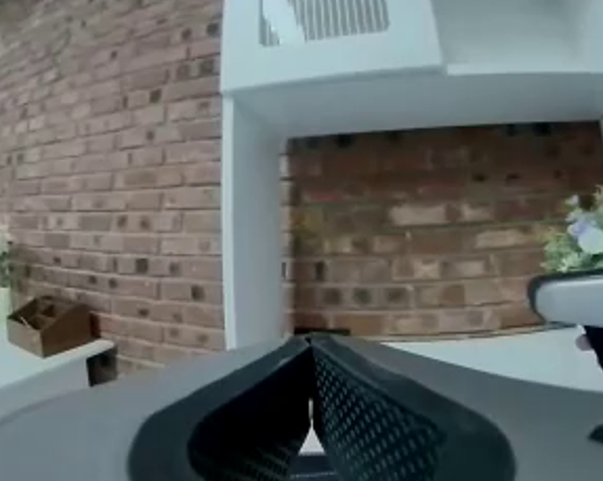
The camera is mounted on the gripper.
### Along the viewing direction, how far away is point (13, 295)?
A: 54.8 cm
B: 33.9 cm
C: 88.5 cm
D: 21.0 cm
C

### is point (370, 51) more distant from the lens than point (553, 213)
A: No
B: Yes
A

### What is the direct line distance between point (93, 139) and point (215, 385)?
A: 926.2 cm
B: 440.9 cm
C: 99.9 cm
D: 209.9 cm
C

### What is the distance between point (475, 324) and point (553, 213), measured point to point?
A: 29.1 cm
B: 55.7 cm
A

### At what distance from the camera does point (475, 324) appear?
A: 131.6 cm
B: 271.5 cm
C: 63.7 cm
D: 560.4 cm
C

